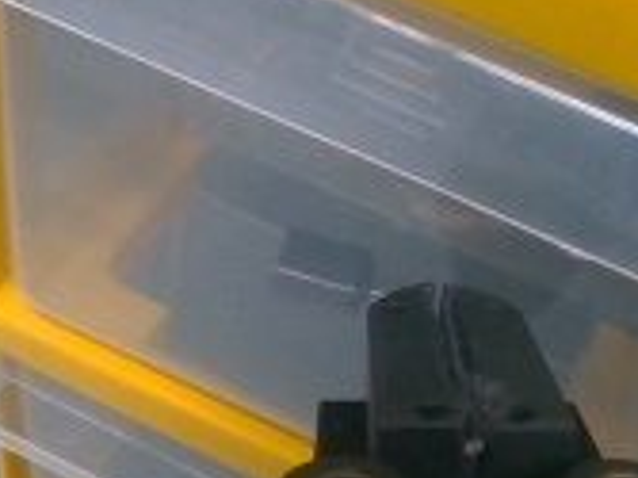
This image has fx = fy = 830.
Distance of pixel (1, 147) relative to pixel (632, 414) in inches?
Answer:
4.0 inches.
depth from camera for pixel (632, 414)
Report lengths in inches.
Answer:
3.5 inches.
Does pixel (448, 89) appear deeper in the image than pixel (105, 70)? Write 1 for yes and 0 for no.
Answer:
0
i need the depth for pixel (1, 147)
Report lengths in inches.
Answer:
5.3 inches.
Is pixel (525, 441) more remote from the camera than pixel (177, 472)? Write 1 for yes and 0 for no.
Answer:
0
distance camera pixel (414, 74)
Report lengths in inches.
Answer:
3.4 inches.
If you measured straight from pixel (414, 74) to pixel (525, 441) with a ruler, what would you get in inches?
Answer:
1.5 inches.
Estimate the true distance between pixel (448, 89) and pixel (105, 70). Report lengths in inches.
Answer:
2.0 inches.
